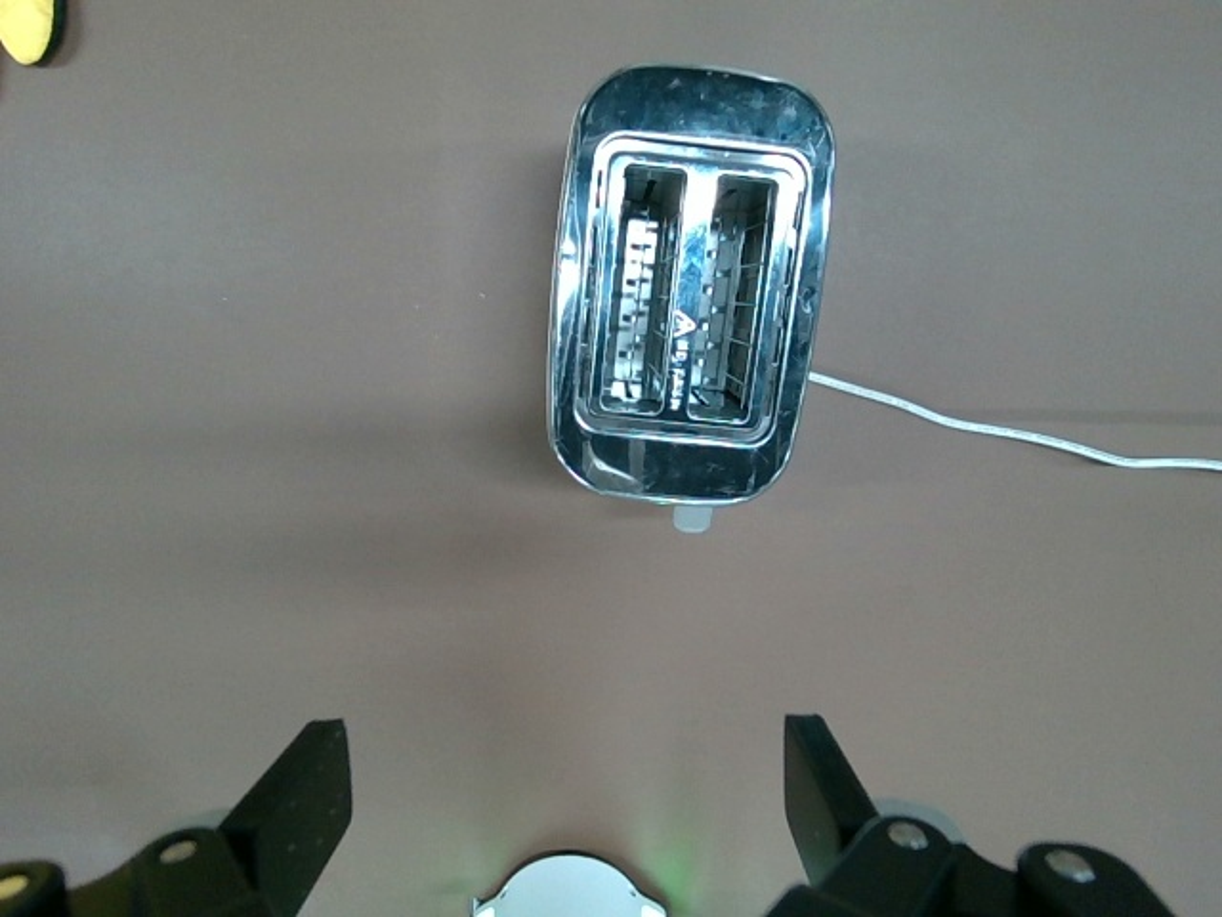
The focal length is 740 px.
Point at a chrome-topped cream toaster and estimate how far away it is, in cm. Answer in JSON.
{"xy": [692, 281], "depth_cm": 42.5}
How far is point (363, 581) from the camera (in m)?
0.651
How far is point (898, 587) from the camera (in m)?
0.656
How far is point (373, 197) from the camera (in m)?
0.585
